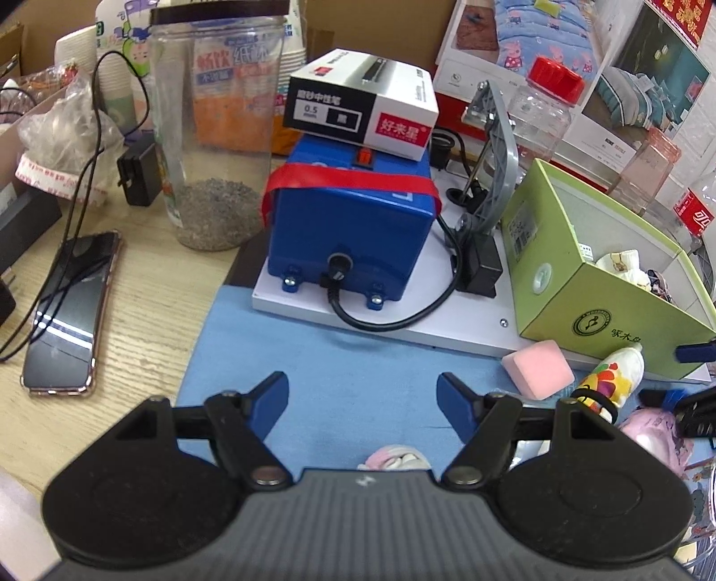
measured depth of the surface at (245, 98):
0.176 m
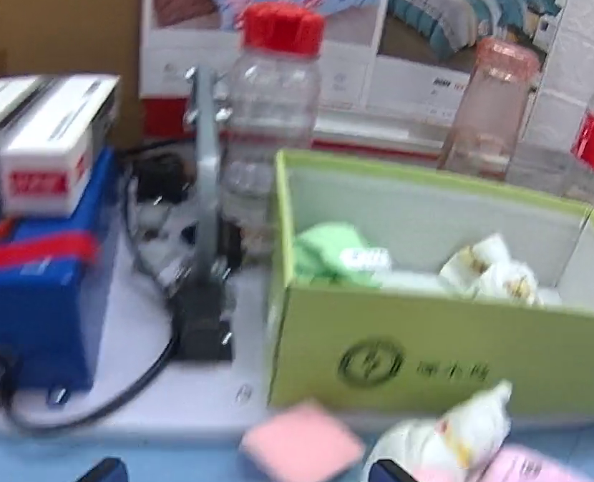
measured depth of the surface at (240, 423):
0.276 m
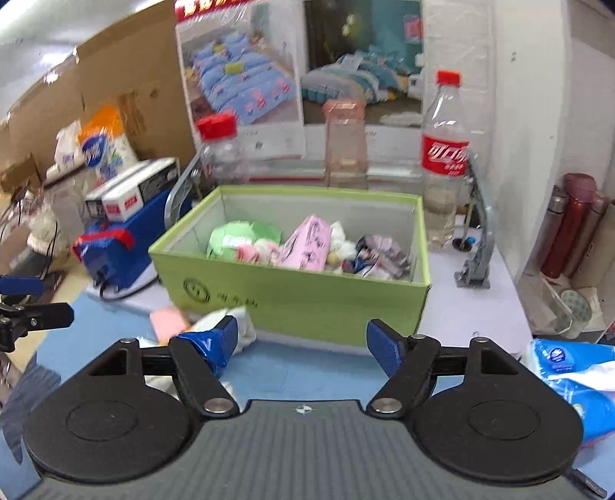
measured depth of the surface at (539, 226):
0.258 m
